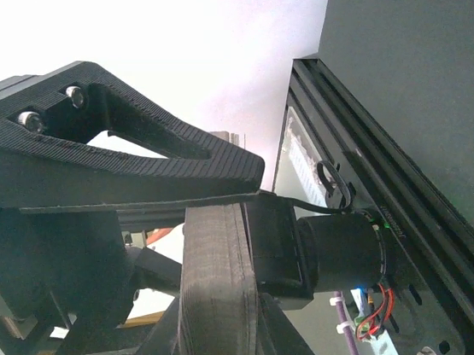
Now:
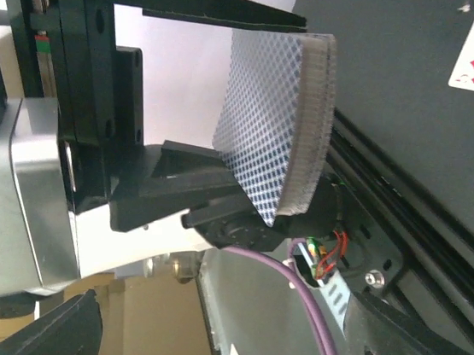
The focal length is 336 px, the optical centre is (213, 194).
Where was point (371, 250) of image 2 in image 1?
[423, 321]
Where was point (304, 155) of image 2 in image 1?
moved
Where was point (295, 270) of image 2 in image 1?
[344, 312]
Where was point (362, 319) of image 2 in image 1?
on the gripper
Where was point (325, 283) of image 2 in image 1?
[375, 337]
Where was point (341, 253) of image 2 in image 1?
[387, 313]
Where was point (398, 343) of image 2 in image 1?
on the gripper
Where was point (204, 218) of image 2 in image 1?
hidden
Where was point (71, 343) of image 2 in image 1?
on the gripper
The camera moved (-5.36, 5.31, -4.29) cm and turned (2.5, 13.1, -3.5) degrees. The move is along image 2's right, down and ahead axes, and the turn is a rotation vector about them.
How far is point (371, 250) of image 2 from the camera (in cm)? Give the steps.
Match in image 1: (423, 321)
Lens distortion: small
Corrected for the turn = (423, 321) rotated by (-2.5, -13.1, 3.5) degrees = (323, 333)
Disparity in y = 333 - 250 = 83 px
Pixels from centre = 333 - 194 = 139 px
Depth = (focal length · move down - pixels from centre · move ahead) / disparity = (336 · 5.31 - 139 · (-4.29)) / 83 = (1784.16 - (-596.31)) / 83 = 2380.47 / 83 = 28.7 cm
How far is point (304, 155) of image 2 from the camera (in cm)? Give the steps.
Match in image 1: it moved, so can't triangulate
Estimated depth ≈ 10.9 cm
